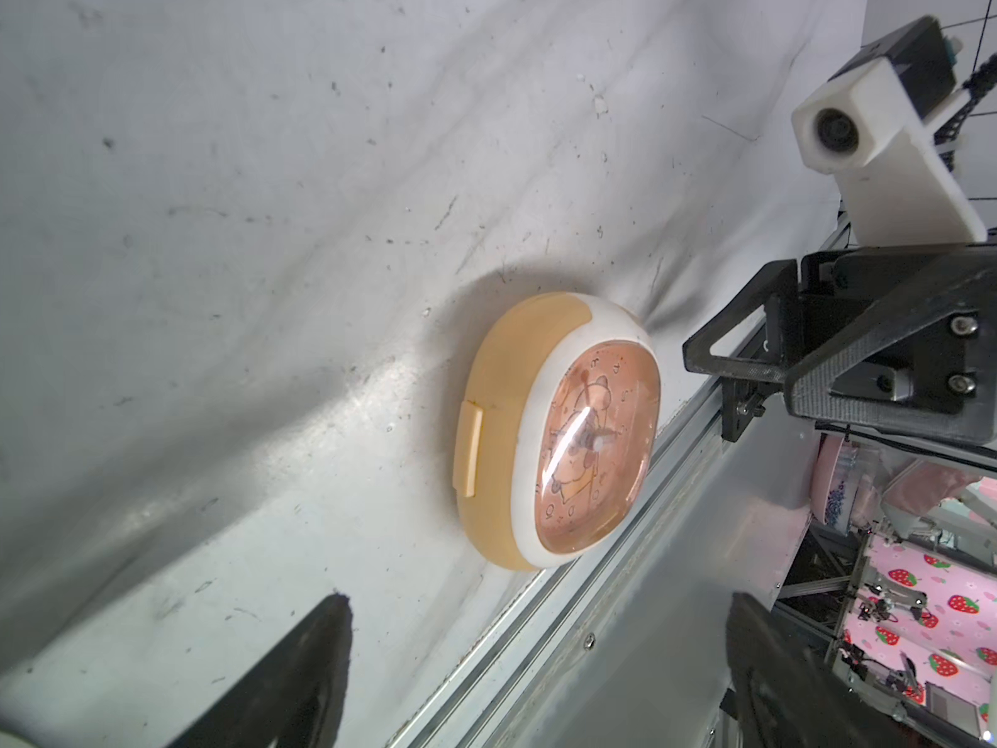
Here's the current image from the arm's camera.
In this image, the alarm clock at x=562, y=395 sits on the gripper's right.
